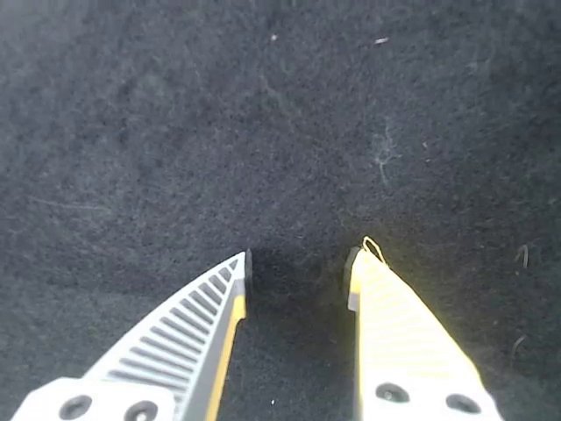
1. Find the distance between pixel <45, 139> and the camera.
~11.2 centimeters.
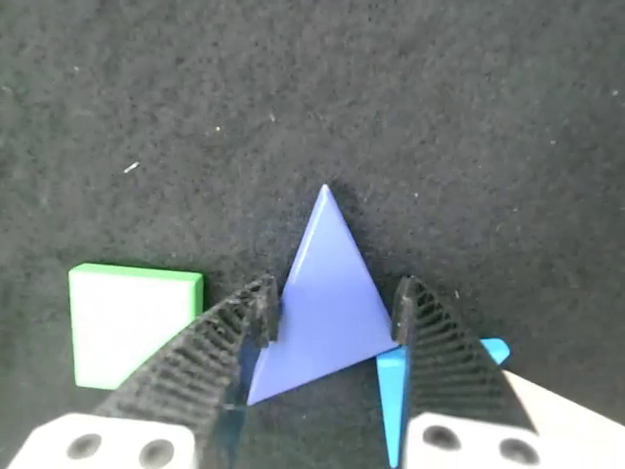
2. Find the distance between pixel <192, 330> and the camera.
~10.0 centimeters.
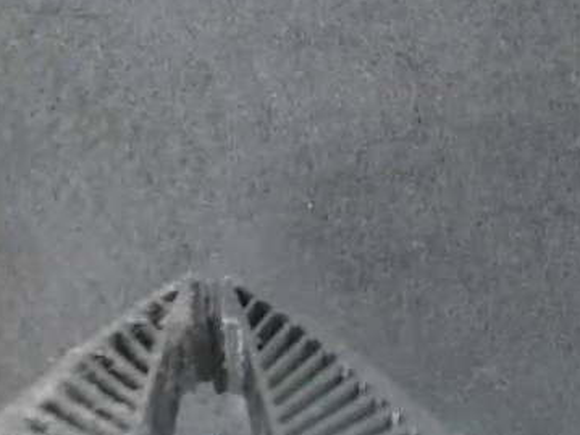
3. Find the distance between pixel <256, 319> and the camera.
~12.1 centimeters.
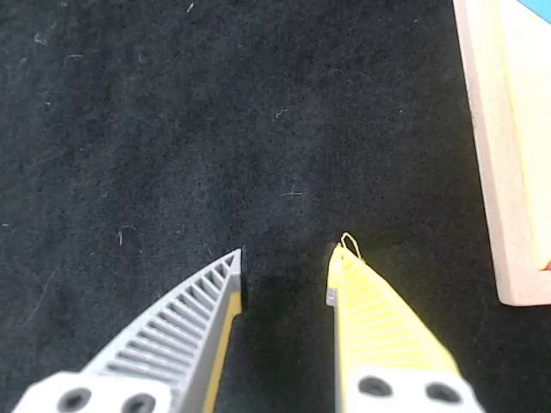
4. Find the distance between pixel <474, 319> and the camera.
~13.1 centimeters.
